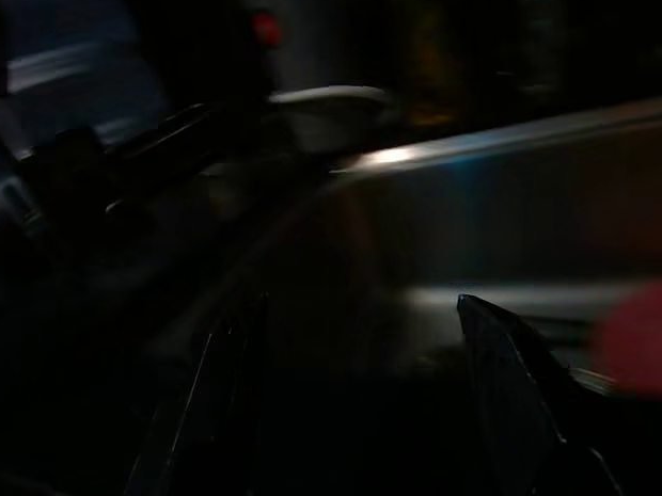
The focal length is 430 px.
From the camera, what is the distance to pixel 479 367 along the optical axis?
100mm

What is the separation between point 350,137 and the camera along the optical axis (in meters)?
0.544

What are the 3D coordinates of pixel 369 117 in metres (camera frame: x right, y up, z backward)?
(0.049, 0.164, -0.541)

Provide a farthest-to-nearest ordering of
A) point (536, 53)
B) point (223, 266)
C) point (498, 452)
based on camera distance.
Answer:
point (536, 53) → point (223, 266) → point (498, 452)

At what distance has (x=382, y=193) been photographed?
51.5 centimetres

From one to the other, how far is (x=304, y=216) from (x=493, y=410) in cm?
39.7

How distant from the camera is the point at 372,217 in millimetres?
526

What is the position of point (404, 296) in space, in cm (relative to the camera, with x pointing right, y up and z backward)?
(9.4, -6.1, -55.8)

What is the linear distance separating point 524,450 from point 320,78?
50.4 centimetres

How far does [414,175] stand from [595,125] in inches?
7.11

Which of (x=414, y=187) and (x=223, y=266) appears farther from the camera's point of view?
(x=414, y=187)

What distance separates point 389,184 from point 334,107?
0.115 meters

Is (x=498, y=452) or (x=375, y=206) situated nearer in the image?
(x=498, y=452)

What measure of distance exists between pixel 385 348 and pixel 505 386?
43.4 centimetres

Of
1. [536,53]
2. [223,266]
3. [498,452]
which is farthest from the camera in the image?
[536,53]

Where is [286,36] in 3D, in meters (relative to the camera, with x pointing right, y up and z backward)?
(-0.053, 0.250, -0.505)

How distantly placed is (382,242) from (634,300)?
0.269 m

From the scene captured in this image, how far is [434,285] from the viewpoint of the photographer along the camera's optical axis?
544 millimetres

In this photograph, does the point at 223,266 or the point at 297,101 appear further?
the point at 297,101

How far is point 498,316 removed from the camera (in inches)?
3.68

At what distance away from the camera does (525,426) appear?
7.7cm

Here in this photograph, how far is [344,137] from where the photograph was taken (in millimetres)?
544

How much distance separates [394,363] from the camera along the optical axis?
488 mm
